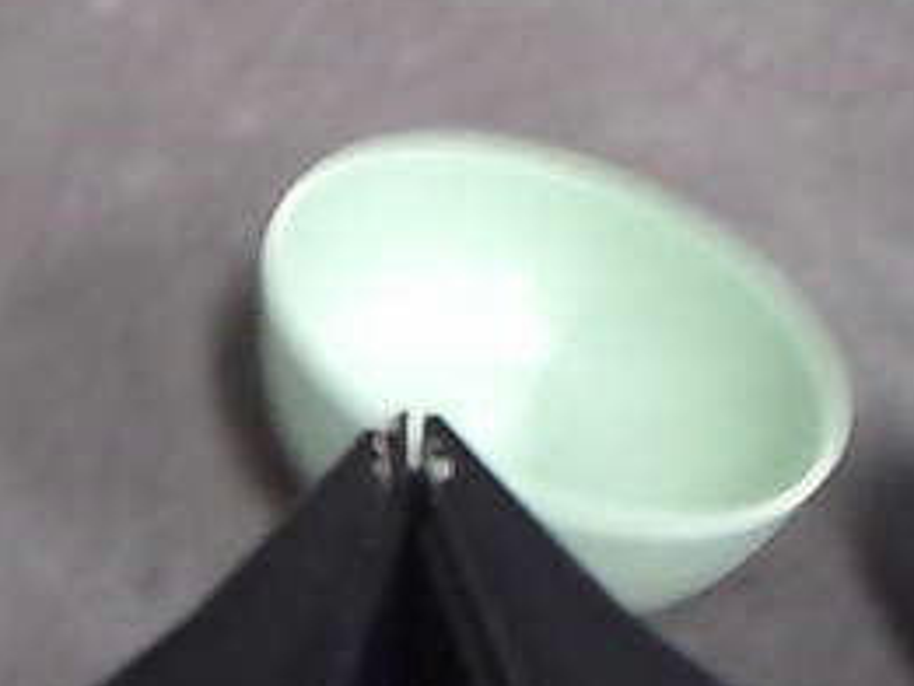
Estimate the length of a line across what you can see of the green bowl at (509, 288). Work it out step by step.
True size ≈ 13.4 cm
Opposite edges: (265, 246), (828, 467)
Apparent size = sqrt((828 - 265)^2 + (467 - 246)^2) = 605 px
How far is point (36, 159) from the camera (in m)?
0.463
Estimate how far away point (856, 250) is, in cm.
56.5
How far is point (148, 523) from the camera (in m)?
0.353
